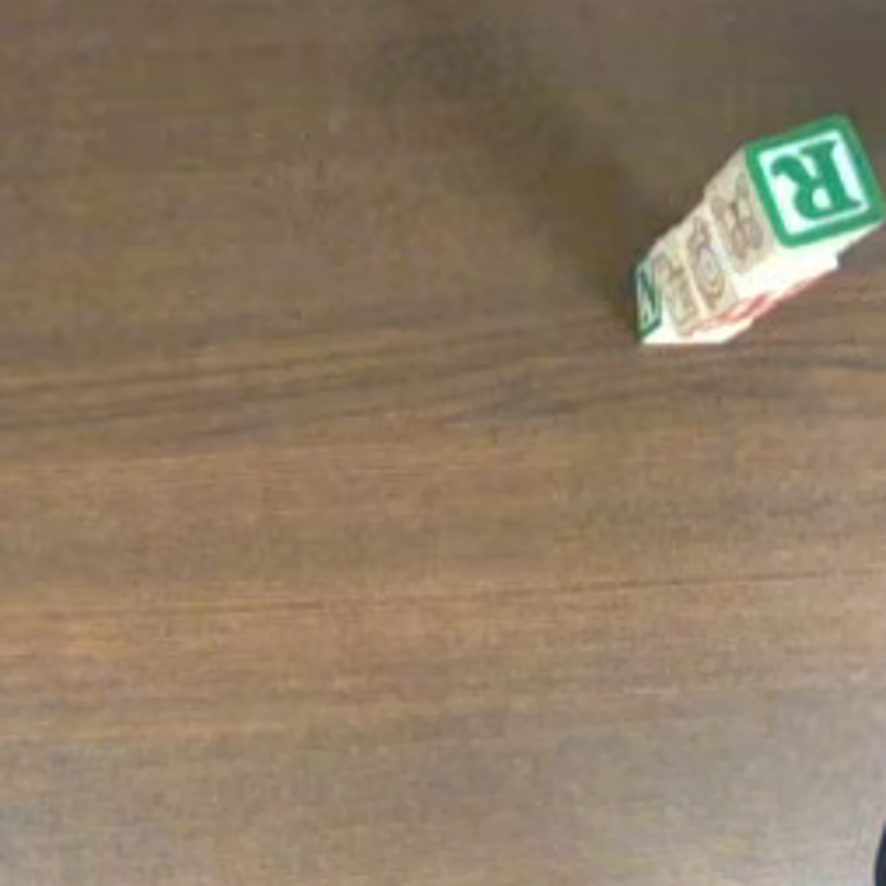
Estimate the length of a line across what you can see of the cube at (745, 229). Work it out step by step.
True size ≈ 3.8 cm
Edges: (711, 178), (789, 295)
Size in the image = sqrt((789 - 711)^2 + (295 - 178)^2) = 141 px
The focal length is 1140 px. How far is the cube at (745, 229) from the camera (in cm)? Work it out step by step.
Depth = focal length * true size / size in the image = 1140 * 3.8 / 141 = 30.7 cm
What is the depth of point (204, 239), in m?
0.41
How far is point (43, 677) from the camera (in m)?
0.39
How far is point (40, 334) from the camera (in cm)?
40.6
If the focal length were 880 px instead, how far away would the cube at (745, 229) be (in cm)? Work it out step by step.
Depth = focal length * true size / size in the image = 880 * 3.8 / 141 = 23.7 cm
